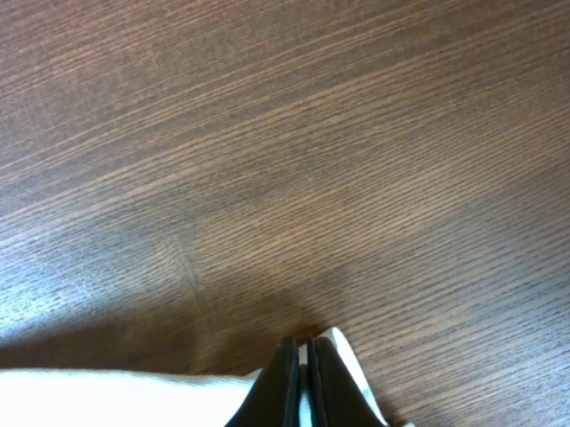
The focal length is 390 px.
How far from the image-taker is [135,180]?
0.209 m

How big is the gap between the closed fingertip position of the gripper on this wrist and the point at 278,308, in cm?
10.8

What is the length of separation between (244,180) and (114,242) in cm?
7.6

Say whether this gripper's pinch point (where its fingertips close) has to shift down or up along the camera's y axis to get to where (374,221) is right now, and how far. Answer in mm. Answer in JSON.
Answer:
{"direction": "up", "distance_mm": 31}

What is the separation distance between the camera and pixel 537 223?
19.4 cm

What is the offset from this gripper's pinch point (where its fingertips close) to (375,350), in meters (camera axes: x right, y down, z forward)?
(0.041, 0.037, 0.103)

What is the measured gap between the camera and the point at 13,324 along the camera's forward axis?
21.1cm

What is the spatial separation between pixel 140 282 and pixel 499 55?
22.7 centimetres

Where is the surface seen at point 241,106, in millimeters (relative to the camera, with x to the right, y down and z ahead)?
(-23, -57, 207)

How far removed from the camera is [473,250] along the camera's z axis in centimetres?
19.6

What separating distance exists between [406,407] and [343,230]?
9.7 cm

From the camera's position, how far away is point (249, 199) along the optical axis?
0.672 ft

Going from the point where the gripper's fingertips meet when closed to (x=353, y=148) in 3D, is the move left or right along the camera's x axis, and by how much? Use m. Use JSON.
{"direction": "right", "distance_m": 0.030}

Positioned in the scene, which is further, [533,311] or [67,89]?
[67,89]

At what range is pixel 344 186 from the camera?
0.202 metres

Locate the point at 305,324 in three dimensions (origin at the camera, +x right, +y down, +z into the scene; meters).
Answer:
(0.011, 0.058, 0.200)

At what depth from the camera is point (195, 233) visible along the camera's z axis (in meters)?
0.206

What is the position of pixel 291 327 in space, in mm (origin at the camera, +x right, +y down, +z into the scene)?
(4, 60, 201)

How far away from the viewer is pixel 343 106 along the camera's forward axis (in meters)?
0.203

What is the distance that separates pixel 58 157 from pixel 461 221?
21.7cm

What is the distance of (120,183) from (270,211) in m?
0.081

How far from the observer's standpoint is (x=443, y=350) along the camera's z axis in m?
0.195

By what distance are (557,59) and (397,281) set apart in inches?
5.84
